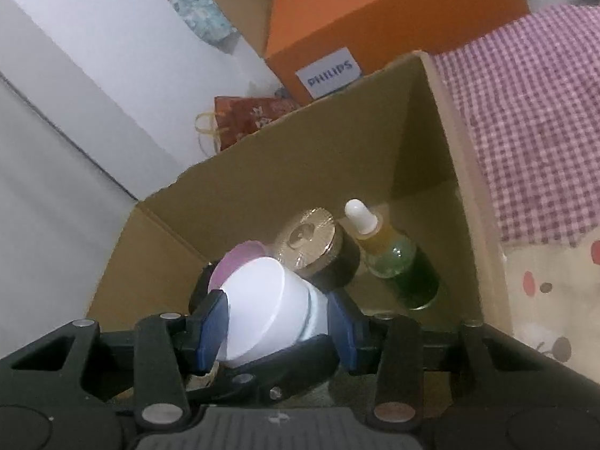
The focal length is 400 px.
The dropper bottle has a depth from the camera of 20.6 cm.
The camera sees the pink checked cloth at a depth of 23.3 cm.
The dropper bottle has a width of 2.8 cm.
